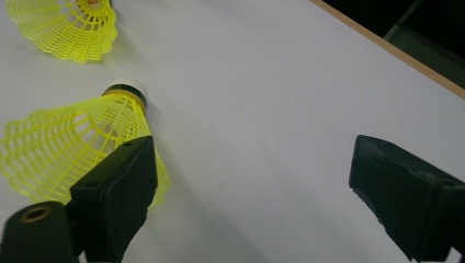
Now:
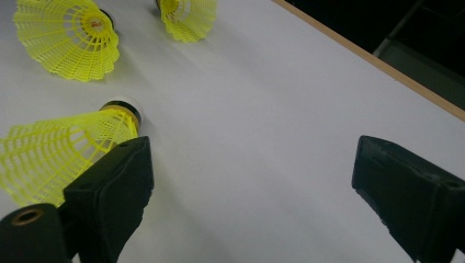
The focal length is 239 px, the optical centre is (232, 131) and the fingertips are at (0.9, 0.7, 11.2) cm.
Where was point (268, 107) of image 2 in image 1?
[275, 93]
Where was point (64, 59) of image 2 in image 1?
[58, 38]
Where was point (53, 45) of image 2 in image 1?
[46, 23]
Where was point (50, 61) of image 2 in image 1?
[44, 40]
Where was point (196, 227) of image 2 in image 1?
[206, 215]
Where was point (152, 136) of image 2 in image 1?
[157, 120]
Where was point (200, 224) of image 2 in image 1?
[209, 212]
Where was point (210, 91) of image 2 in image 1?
[213, 73]
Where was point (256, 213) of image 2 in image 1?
[263, 203]
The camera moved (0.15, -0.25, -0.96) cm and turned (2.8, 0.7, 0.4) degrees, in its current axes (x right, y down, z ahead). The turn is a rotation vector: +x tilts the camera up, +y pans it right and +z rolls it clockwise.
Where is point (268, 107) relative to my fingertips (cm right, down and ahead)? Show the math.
In image 1: (275, 93)
Lens distortion: small
Corrected for the turn = (275, 93) rotated by (-2.8, -0.7, -0.4) degrees = (271, 105)
Shift in x = 271 - 268 = 3 px, too small to triangulate
Estimated depth ≈ 22.8 cm
Right of the camera = (x - centre x) × depth / focal length = (268 - 232) × 22.8 / 239 = 3.4 cm
Down from the camera = (y - centre y) × depth / focal length = (107 - 131) × 22.8 / 239 = -2.3 cm
From the fingertips = (right, down, depth) - fingertips = (3.4, -2.3, 22.8) - (0.9, 0.7, 11.2) = (2.5, -3.0, 11.6) cm
Is that point where the fingertips would close? no
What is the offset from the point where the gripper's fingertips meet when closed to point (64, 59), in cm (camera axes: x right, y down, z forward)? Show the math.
In image 1: (58, 38)
Lens distortion: small
Corrected for the turn = (58, 38) rotated by (-2.8, -0.7, -0.4) degrees = (56, 52)
Shift in x = 56 - 64 = -8 px, too small to triangulate
Estimated depth ≈ 19.1 cm
Right of the camera ≈ -13.6 cm
Down from the camera ≈ -5.8 cm
From the fingertips = (right, down, depth) - fingertips = (-13.6, -5.8, 19.1) - (0.9, 0.7, 11.2) = (-14.5, -6.5, 7.9) cm
Is that point where the fingertips would close? no
